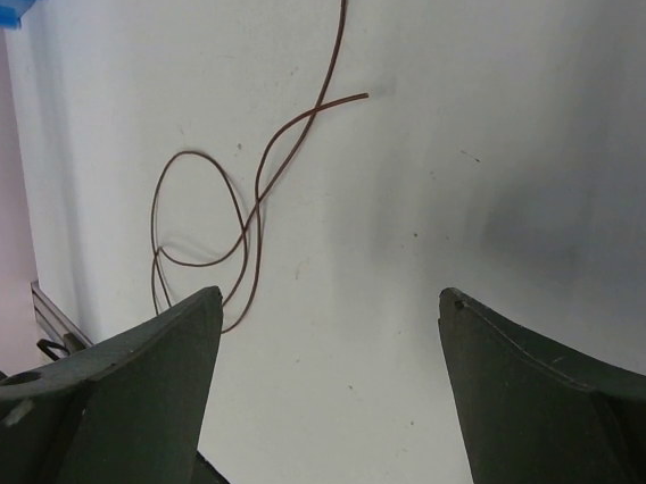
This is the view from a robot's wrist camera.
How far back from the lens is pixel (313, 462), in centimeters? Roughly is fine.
roughly 25 centimeters

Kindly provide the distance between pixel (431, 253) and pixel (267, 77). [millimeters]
roughly 126 millimeters

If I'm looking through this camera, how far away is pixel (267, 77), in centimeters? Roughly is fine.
roughly 23 centimeters

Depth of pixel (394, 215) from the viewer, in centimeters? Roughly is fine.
roughly 18 centimeters

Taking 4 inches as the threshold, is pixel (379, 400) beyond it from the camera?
yes

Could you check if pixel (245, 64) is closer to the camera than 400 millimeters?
yes

